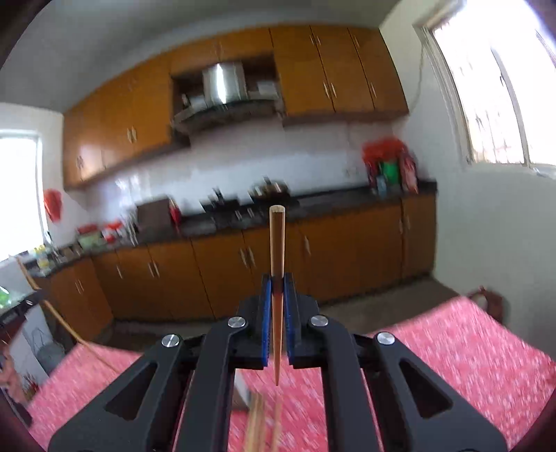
Q: Can you tell how far the point at <437, 145> is from the camera (m)?
A: 1.22
Q: Need depth of the point at <189, 67> from the camera. Use m.
A: 1.31
Q: Does the point at <410, 313> or the point at <213, 219> sit farther from the camera?
A: point at <213, 219>
Q: The point at <131, 346> — depth (m)?
A: 1.21
Q: Let me check the distance from the point at <437, 145> to the point at <404, 68>. Use m.
A: 0.76
Q: distance from camera to the point at <404, 68> (m)?
A: 1.23
